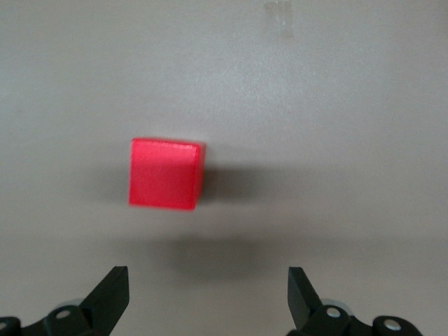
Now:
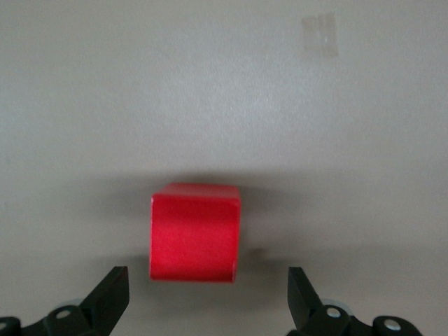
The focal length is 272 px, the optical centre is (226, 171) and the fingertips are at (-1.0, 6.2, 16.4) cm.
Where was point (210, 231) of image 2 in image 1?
[175, 168]
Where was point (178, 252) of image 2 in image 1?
[150, 184]
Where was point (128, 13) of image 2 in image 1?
out of view
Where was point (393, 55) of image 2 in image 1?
[340, 39]
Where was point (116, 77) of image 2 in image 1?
[109, 46]
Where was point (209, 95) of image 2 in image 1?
[185, 65]
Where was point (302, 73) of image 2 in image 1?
[263, 51]
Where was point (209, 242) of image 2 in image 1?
[174, 177]
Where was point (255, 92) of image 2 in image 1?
[223, 65]
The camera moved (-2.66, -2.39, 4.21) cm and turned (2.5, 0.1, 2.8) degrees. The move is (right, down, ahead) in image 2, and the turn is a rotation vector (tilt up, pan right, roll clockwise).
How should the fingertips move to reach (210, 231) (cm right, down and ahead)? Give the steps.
Same point in image 1: (175, 168)
Lens distortion: small
Corrected for the turn = (175, 168) rotated by (-2.5, -0.1, -2.8) degrees = (175, 182)
Shift in y = 182 − 231 = -49 px
Pixels from centre = 182 − 171 = 11 px
Depth = (focal length × move down − pixels from centre × move ahead) ÷ shift = (272 × (-2.39) − 11 × 4.21) ÷ (-49) = (-650.08 − 46.31) ÷ (-49) = -696.39 ÷ (-49) = 14.2 cm
Right of the camera = (x − centre x) × depth ÷ focal length = (210 − 226) × 14.2 ÷ 272 = -0.8 cm
Down from the camera = (y − centre y) × depth ÷ focal length = (231 − 171) × 14.2 ÷ 272 = 3.1 cm
From the fingertips = (right, down, depth) − fingertips = (-0.8, 3.1, 14.2) − (-1.0, 6.2, 16.4) = (0.2, -3.1, -2.2) cm
Between the fingers? no
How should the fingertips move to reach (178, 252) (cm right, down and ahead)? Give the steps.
Same point in image 1: (150, 184)
Lens distortion: small
Corrected for the turn = (150, 184) rotated by (-2.5, -0.1, -2.8) degrees = (150, 200)
Shift in y = 200 − 252 = -52 px
Pixels from centre = 200 − 171 = 29 px
Depth = (focal length × move down − pixels from centre × move ahead) ÷ shift = (272 × (-2.39) − 29 × 4.21) ÷ (-52) = (-650.08 − 122.09) ÷ (-52) = -772.17 ÷ (-52) = 14.8 cm
Right of the camera = (x − centre x) × depth ÷ focal length = (178 − 226) × 14.8 ÷ 272 = -2.6 cm
Down from the camera = (y − centre y) × depth ÷ focal length = (252 − 171) × 14.8 ÷ 272 = 4.4 cm
From the fingertips = (right, down, depth) − fingertips = (-2.6, 4.4, 14.8) − (-1.0, 6.2, 16.4) = (-1.6, -1.8, -1.6) cm
Between the fingers? no
